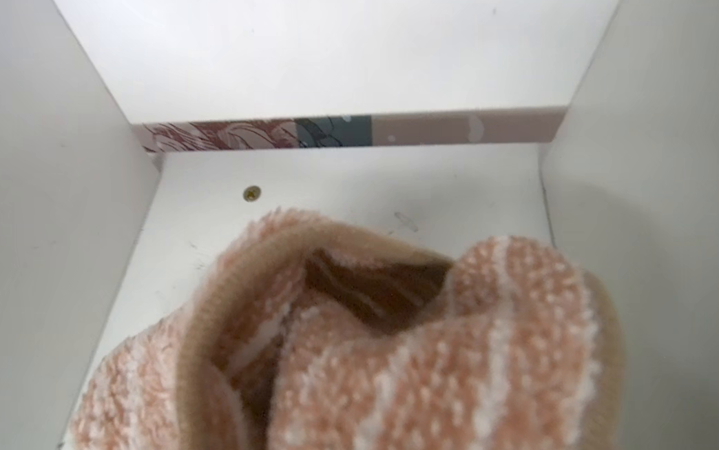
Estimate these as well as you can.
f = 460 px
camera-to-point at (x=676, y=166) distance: 5.0 inches.
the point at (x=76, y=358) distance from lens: 6.1 inches.
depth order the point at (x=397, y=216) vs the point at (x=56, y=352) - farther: The point at (x=397, y=216).
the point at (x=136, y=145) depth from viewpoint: 7.8 inches.
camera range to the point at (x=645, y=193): 5.5 inches.
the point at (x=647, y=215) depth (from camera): 5.4 inches.
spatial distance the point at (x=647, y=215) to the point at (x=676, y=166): 0.6 inches.
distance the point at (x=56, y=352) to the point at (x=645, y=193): 7.4 inches.
